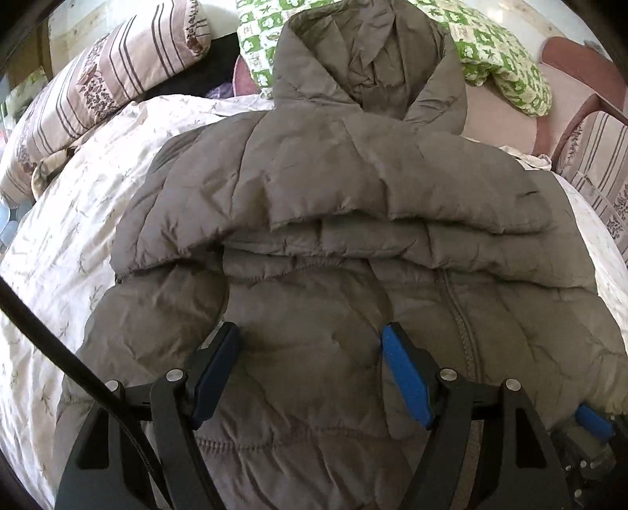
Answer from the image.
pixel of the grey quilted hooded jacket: <345, 243>
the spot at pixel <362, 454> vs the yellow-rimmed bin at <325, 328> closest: Not found.
